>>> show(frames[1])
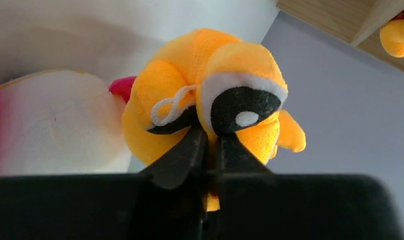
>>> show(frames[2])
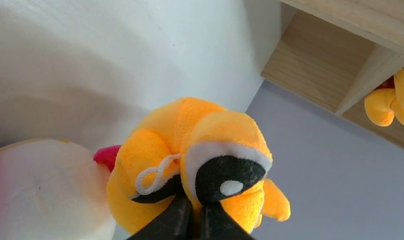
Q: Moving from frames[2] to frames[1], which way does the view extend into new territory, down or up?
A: down
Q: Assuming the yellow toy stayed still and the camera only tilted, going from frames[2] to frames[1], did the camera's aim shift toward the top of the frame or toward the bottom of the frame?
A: toward the bottom of the frame
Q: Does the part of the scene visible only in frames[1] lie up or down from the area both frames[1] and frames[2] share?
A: down
